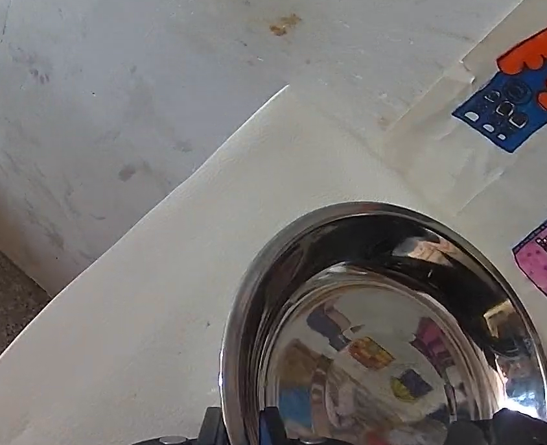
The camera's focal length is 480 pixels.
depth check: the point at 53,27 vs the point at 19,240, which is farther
The point at 19,240
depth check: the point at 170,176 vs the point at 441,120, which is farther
The point at 170,176
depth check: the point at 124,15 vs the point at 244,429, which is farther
The point at 124,15
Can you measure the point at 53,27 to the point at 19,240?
Roughly 17.6in
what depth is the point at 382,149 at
Roughly 10.7in
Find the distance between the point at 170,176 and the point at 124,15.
Roughly 5.5in
